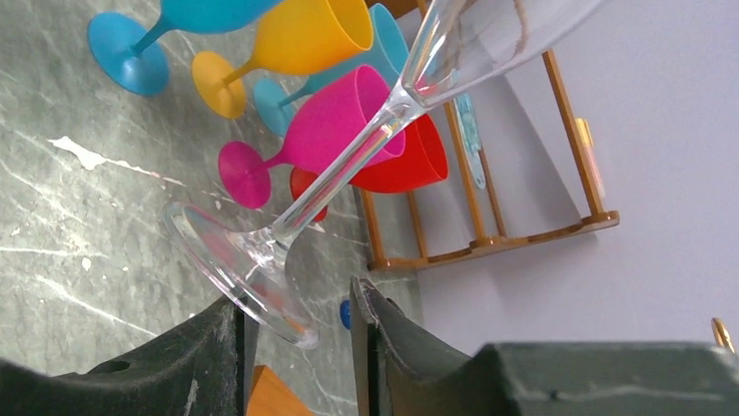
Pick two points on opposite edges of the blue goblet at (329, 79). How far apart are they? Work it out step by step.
Real size ≈ 18.5 cm
Endpoints: (263, 123), (401, 33)
Size in pixels = √((401 - 263)² + (123 - 33)²) = 165 px
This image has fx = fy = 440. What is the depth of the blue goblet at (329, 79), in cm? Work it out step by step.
Depth = focal length · real size / size in pixels = 440 · 18.5 / 165 = 49.3 cm
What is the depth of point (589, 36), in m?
0.685
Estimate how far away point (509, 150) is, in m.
0.708
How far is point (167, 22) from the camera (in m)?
0.325
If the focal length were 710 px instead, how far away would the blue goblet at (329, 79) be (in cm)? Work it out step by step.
Depth = focal length · real size / size in pixels = 710 · 18.5 / 165 = 79.6 cm
